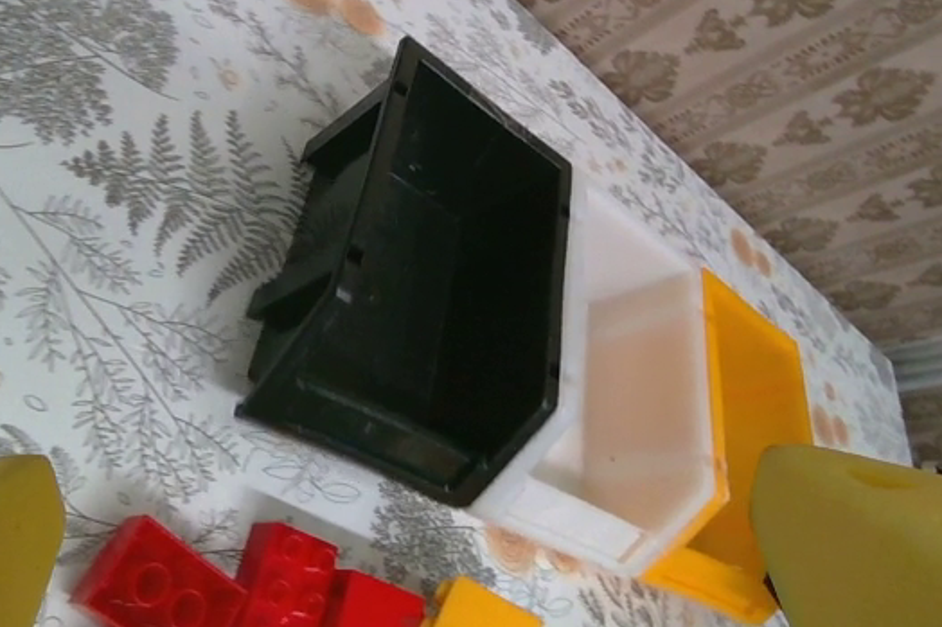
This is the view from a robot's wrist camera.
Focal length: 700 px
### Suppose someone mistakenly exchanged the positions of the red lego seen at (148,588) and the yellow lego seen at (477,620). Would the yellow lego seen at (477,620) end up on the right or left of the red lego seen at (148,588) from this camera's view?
left

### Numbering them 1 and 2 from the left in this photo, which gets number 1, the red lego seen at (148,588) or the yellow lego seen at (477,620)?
the red lego

